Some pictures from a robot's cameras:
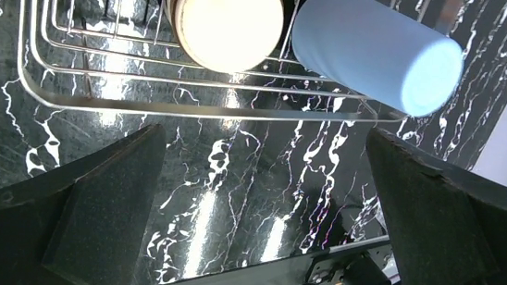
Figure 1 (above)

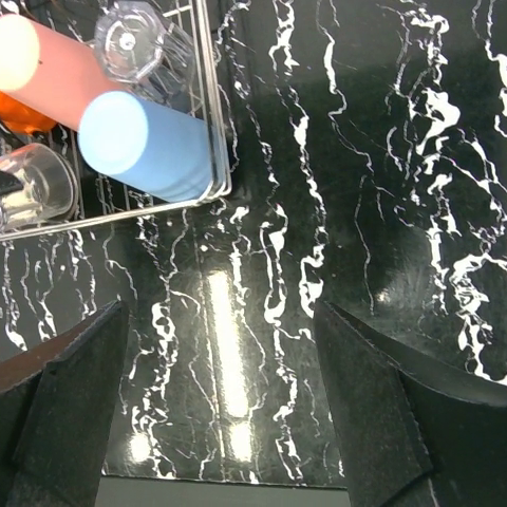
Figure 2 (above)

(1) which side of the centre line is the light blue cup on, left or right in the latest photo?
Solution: left
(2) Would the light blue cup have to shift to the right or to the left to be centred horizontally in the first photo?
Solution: left
